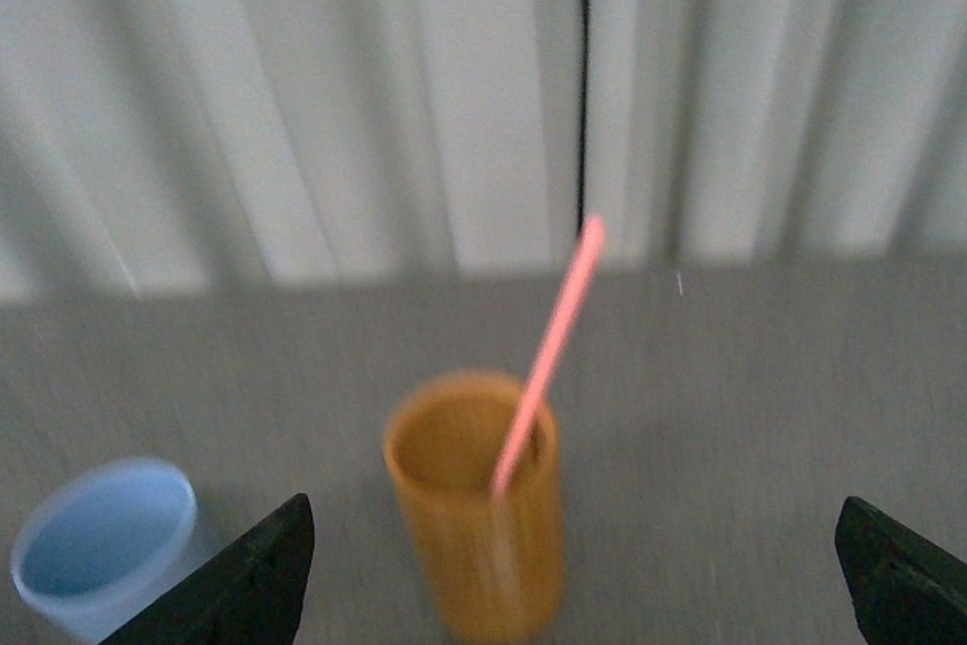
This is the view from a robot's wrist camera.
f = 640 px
If the gripper pushed the blue cup sideways away from itself, which way would the blue cup slide, right or left, from the camera's view?
(a) left
(b) right
(a)
Which of the image's two halves, left or right, should you print if you want the blue cup out of the print?
(a) right
(b) left
(a)
